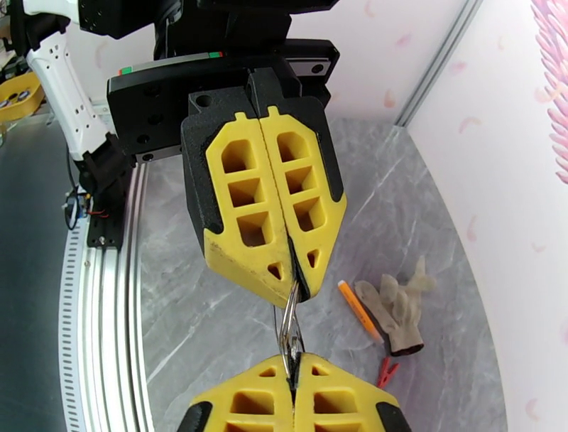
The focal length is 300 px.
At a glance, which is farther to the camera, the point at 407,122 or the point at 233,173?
the point at 407,122

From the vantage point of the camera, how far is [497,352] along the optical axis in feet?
1.690

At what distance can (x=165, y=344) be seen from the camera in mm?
384

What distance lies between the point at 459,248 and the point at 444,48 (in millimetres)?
549

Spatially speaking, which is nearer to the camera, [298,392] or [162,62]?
[298,392]

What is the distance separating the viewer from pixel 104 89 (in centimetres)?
57.7

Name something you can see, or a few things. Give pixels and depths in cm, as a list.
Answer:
- beige knitted glove (394, 309): 48.5 cm
- orange pen-like stick (358, 311): 48.3 cm

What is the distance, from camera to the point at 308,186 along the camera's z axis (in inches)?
4.12

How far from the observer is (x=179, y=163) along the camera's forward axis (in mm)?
565

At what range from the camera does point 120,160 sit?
390 millimetres

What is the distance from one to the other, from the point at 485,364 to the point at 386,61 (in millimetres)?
792

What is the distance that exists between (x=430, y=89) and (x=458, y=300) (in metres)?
0.596

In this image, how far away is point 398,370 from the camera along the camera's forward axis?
0.450 metres

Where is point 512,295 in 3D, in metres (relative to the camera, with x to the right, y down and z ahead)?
(0.495, 0.173, 0.506)

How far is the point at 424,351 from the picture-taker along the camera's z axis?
0.480m

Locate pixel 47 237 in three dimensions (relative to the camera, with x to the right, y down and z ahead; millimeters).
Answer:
(-443, 36, 398)

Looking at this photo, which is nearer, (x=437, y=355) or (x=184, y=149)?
(x=184, y=149)

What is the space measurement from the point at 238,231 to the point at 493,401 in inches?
28.24
